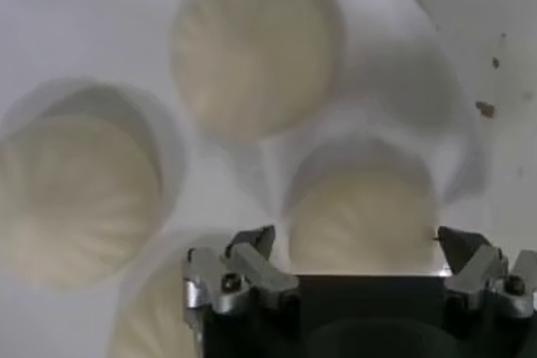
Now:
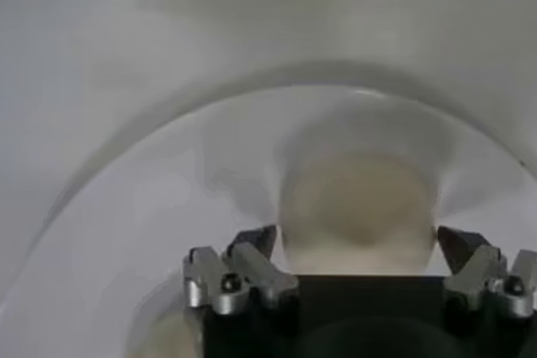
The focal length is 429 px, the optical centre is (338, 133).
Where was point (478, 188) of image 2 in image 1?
[388, 45]
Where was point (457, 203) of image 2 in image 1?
[364, 56]
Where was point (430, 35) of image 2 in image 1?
out of view
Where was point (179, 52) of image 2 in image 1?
out of view
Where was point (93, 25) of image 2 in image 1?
out of view
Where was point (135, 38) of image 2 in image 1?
out of view
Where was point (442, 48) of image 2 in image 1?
out of view
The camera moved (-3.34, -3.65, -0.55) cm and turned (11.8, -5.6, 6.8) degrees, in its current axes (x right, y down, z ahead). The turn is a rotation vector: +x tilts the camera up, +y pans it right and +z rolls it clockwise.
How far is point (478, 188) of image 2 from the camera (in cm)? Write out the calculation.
Match in image 1: (388, 45)
Lens distortion: small
Corrected for the turn = (388, 45) rotated by (-11.8, 5.6, -6.8) degrees = (424, 126)
Shift in y = 126 - 188 = -62 px
Pixels from centre = 126 - 133 = -7 px
Depth = (focal length * move down - pixels from centre * move ahead) / shift = (429 * (-3.65) - (-7) * (-0.55)) / (-62) = (-1565.85 - 3.85) / (-62) = -1569.7 / (-62) = 25.3 cm
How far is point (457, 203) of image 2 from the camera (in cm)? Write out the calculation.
Match in image 1: (364, 56)
Lens distortion: small
Corrected for the turn = (364, 56) rotated by (-11.8, 5.6, -6.8) degrees = (402, 140)
Shift in y = 140 - 203 = -63 px
Pixels from centre = 140 - 133 = 7 px
Depth = (focal length * move down - pixels from centre * move ahead) / shift = (429 * (-3.65) - 7 * (-0.55)) / (-63) = (-1565.85 - (-3.85)) / (-63) = -1562 / (-63) = 24.8 cm
